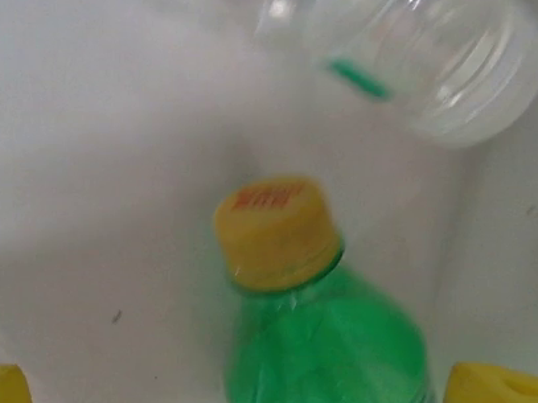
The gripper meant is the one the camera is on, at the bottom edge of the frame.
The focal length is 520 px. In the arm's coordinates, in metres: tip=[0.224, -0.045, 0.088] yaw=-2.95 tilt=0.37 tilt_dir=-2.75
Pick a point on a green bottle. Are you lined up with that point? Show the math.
Green bottle: at (329, 395)
Spot straight below the gripper: (147, 228)
Offset right in the picture ≈ 0.034 m
Offset up in the picture ≈ -0.030 m
Picture right, in the arm's axes = (cos(yaw), sin(yaw)) = (cos(-2.95), sin(-2.95)) = (-0.982, -0.190)
Picture up, in the arm's axes = (-sin(yaw), cos(yaw)) = (0.190, -0.982)
Move = offset right * picture right + offset up * picture up = 0.034 * (-0.982, -0.190) + (-0.030) * (0.190, -0.982) = (-0.039, 0.023) m
Target = tip + move = (0.224, -0.045) + (-0.039, 0.023) = (0.185, -0.022) m
Length of the move = sqrt((-0.039)^2 + 0.023^2) = 0.045 m
Lined up (within 0.02 m)? 0.045 >= 0.02, so no
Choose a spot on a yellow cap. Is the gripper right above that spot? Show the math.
Yellow cap: at (276, 235)
Spot straight below the gripper: (147, 228)
Offset right in the picture ≈ 0.023 m
Offset up in the picture ≈ 0.013 m
Picture right, in the arm's axes = (cos(yaw), sin(yaw)) = (cos(-2.95), sin(-2.95)) = (-0.982, -0.190)
Picture up, in the arm's axes = (-sin(yaw), cos(yaw)) = (0.190, -0.982)
Move = offset right * picture right + offset up * picture up = 0.023 * (-0.982, -0.190) + 0.013 * (0.190, -0.982) = (-0.020, -0.017) m
Target = tip + move = (0.224, -0.045) + (-0.020, -0.017) = (0.204, -0.062) m
Length of the move = sqrt((-0.020)^2 + (-0.017)^2) = 0.026 m
Lined up (within 0.02 m)? 0.026 >= 0.02, so no
